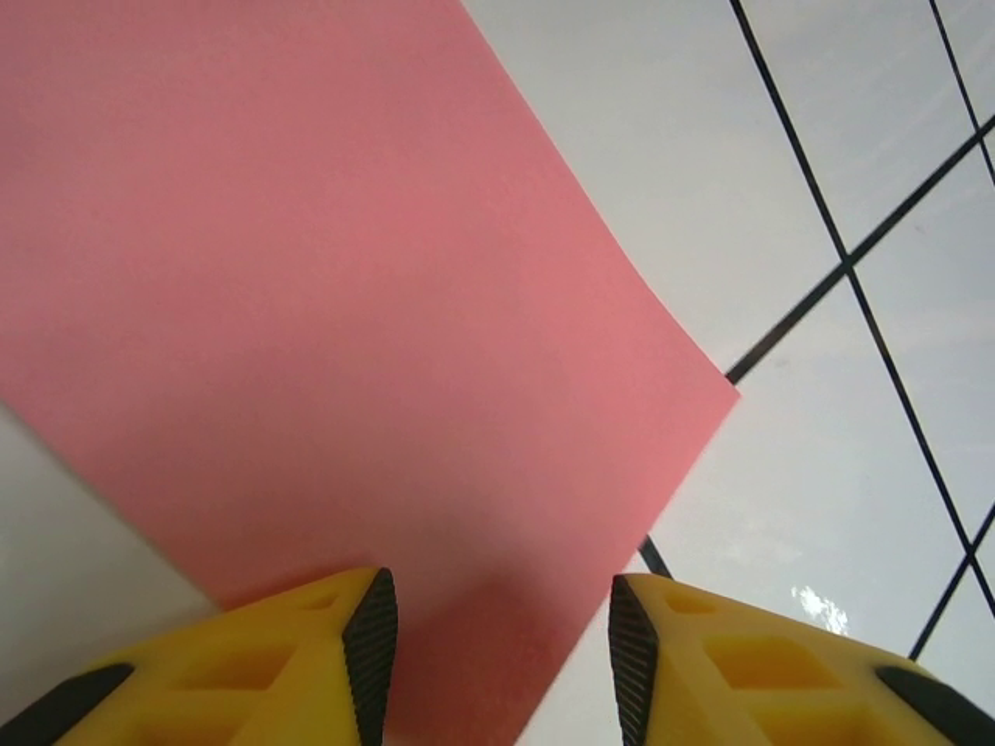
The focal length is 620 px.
- Break down the path from the hand to the sheet located at (311, 311) into its three gripper-frame parts.
(A) left by 3cm, then up by 4cm, then forward by 2cm (B) right by 3cm, then down by 4cm, then forward by 2cm (C) right by 3cm, then up by 4cm, then forward by 2cm (D) left by 3cm, then down by 4cm, then forward by 2cm
- A
